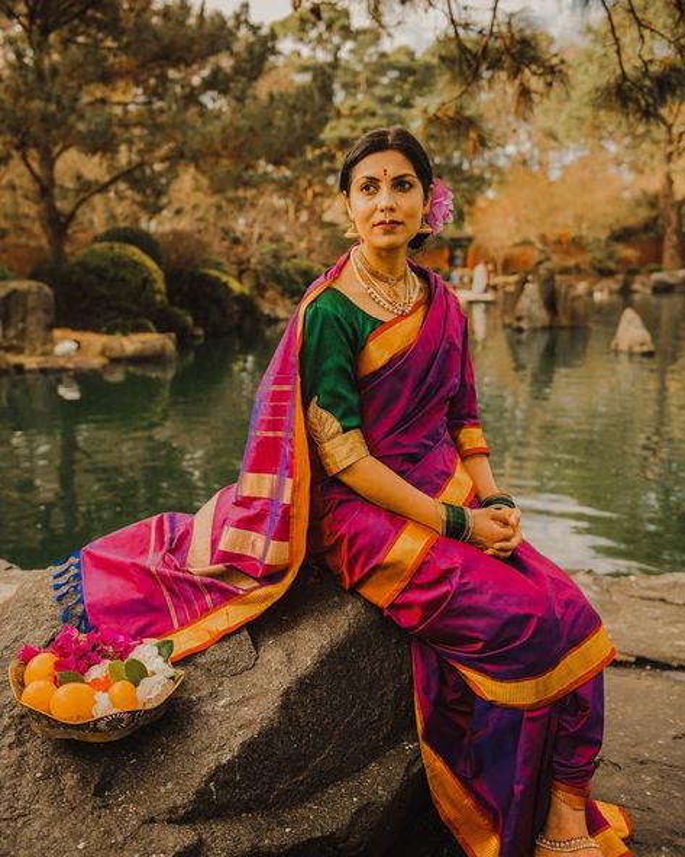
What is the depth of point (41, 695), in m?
1.95
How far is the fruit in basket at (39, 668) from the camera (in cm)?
203.9
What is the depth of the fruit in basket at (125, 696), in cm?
196.7
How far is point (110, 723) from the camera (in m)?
1.95
